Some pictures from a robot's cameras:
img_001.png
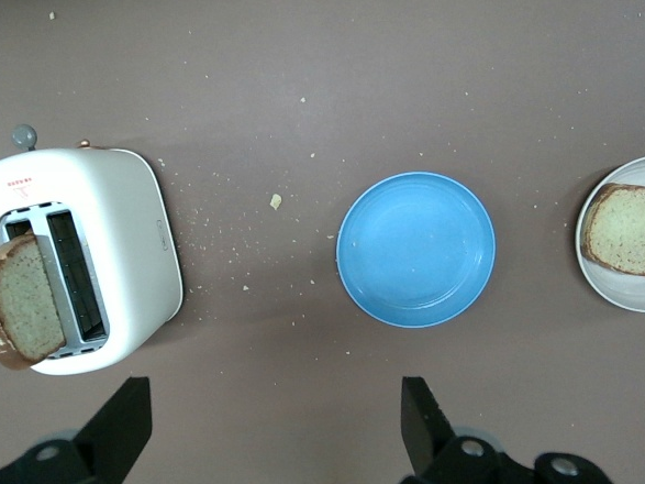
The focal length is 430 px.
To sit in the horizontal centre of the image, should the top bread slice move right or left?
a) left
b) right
b
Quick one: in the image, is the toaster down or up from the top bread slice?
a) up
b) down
a
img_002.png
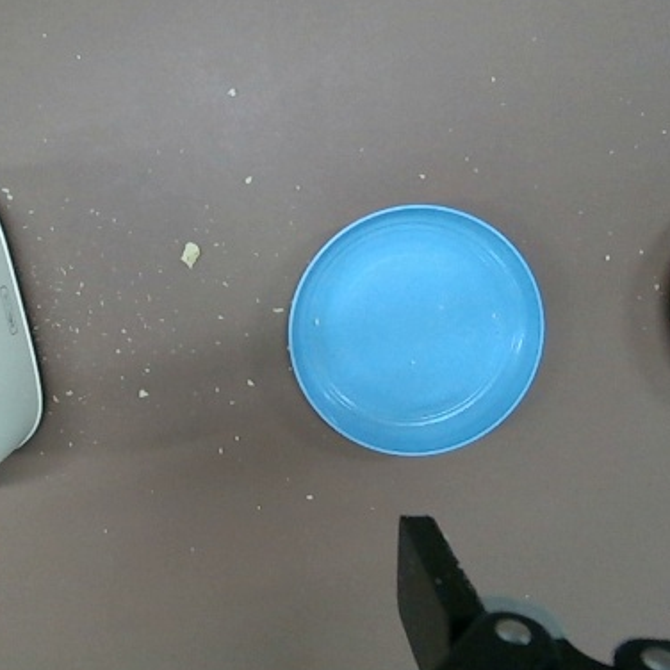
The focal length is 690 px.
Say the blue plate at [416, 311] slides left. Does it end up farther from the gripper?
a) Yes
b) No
b
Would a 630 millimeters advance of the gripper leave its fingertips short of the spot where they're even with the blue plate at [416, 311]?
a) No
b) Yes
a
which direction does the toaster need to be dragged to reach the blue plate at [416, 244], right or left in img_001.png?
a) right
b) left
a
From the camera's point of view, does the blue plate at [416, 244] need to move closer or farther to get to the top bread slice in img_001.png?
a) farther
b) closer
b
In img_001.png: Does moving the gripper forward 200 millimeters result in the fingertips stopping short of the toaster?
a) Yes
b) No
a
